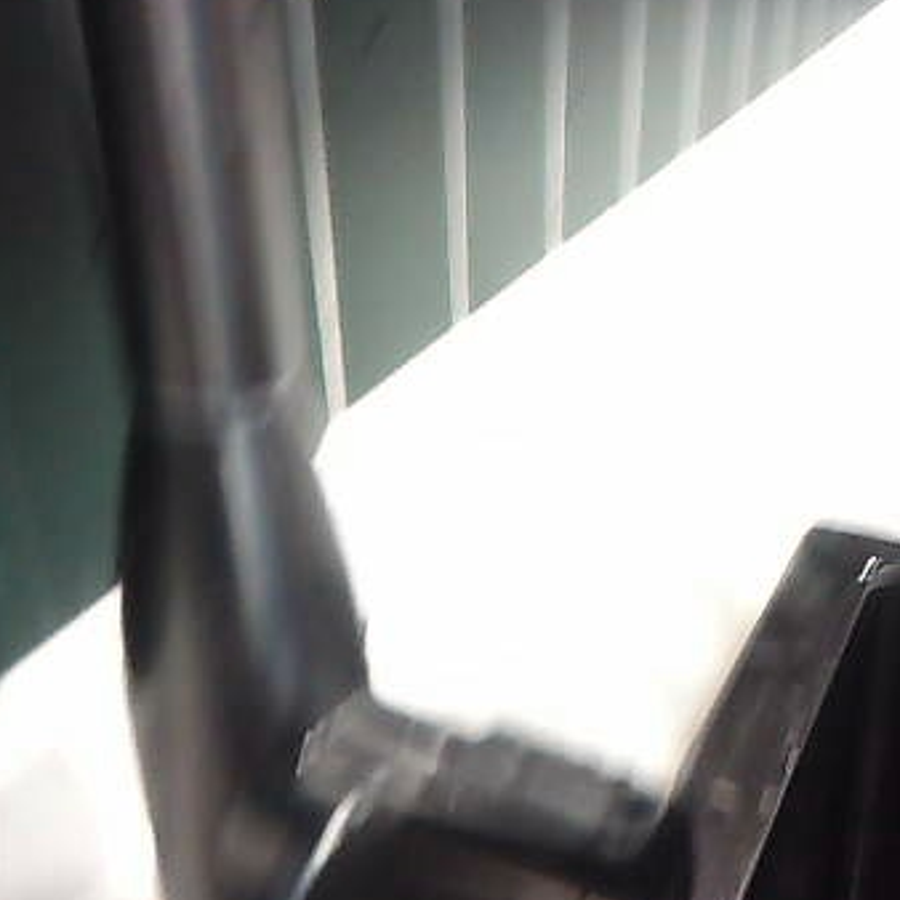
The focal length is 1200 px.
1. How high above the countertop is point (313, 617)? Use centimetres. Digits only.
11.2
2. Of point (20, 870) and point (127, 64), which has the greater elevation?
point (127, 64)
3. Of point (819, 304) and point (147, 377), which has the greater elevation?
point (147, 377)
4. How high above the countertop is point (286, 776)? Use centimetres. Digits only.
9.0
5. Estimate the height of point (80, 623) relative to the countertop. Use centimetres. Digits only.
5.8
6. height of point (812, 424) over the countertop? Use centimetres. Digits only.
0.0
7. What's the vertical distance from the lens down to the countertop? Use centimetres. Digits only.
22.4
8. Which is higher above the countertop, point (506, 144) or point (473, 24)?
point (473, 24)
